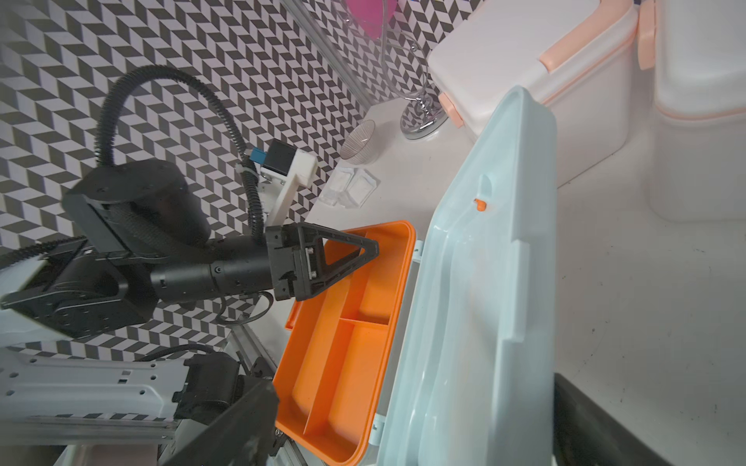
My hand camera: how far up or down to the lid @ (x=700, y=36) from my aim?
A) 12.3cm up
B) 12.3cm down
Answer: A
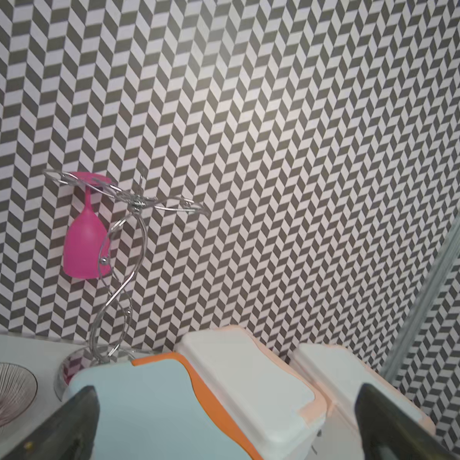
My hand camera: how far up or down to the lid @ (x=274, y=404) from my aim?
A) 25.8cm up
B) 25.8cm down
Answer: B
